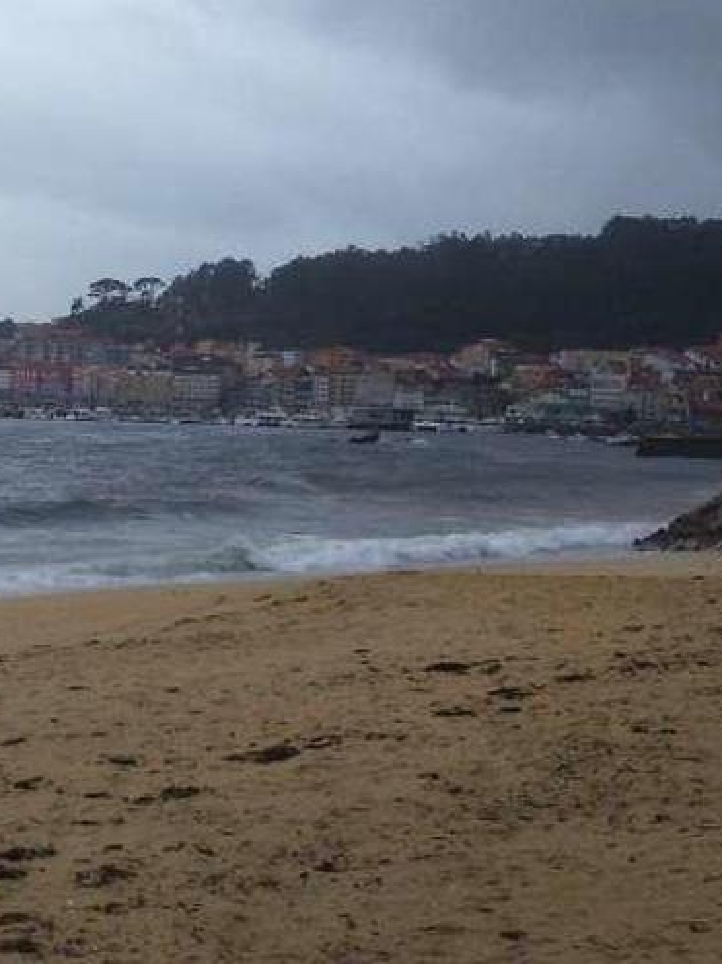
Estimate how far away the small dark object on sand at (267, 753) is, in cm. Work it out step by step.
Endpoints: (229, 761), (298, 746)
Real size: about 36.4 cm
Size in the image = sqrt((298 - 229)^2 + (761 - 746)^2) = 71 px
Focal length: about 1500 px
Depth = focal length * real size / size in the image = 1500 * 36.4 / 71 = 769.0 cm
